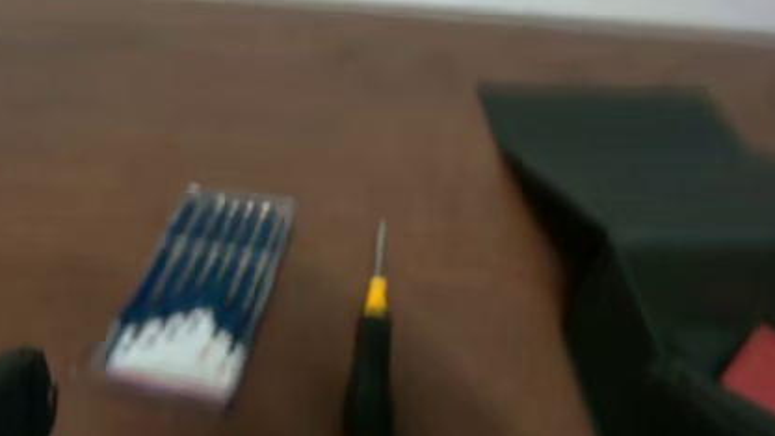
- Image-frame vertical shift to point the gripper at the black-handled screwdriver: down
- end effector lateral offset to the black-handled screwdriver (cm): 1 right
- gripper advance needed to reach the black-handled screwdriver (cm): 14
